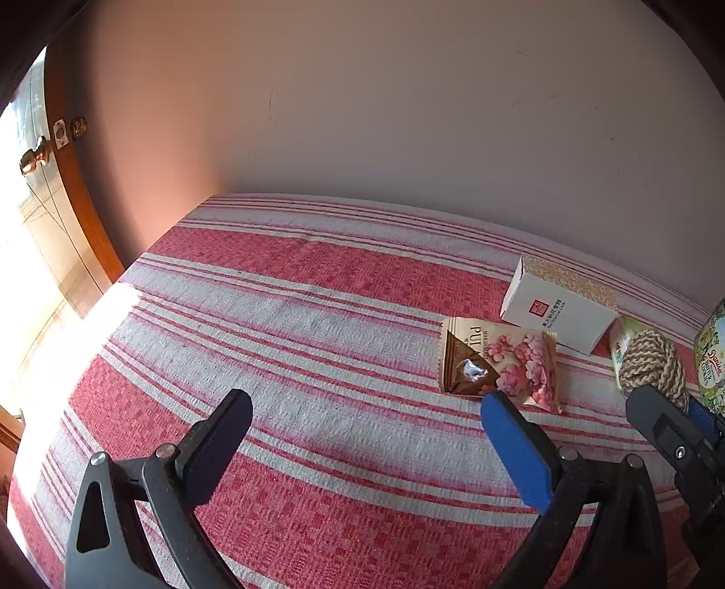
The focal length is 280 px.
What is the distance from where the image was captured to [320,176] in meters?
0.301

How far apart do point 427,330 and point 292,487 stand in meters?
0.117

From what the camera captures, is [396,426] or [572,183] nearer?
[396,426]

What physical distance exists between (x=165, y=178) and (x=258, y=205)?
244 mm

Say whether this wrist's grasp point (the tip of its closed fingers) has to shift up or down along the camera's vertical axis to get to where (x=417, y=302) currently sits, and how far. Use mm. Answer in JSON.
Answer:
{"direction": "up", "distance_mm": 40}

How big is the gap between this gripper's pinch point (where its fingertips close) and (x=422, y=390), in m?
0.033

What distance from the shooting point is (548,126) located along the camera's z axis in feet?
0.608

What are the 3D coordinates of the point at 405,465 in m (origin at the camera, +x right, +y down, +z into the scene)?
(0.019, 0.071, 0.113)

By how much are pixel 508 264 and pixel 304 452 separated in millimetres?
211

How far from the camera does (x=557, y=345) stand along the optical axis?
159 mm

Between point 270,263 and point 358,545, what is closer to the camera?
point 358,545

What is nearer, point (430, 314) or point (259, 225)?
point (430, 314)

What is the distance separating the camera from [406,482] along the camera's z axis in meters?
0.107

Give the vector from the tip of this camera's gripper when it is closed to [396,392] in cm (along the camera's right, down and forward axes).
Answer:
(1.7, 0.8, 0.9)

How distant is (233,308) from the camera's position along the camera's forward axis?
180mm

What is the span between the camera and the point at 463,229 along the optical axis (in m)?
0.253

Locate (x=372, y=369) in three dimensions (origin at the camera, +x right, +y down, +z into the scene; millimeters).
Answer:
(4, 32, 149)

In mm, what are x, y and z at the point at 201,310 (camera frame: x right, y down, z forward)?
(-119, 0, 180)

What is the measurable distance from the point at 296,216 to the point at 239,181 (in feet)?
0.469

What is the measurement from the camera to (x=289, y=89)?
22.7cm

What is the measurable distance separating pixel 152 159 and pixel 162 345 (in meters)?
0.393

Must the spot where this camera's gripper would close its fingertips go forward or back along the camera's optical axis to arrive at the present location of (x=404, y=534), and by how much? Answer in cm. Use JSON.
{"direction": "back", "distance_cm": 4.0}

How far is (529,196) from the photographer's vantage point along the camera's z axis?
24.6 centimetres

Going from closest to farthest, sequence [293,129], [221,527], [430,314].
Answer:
[221,527] < [430,314] < [293,129]

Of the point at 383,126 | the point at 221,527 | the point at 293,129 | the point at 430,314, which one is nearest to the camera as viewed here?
the point at 221,527

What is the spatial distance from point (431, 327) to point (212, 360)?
0.451 ft

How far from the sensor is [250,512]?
94mm
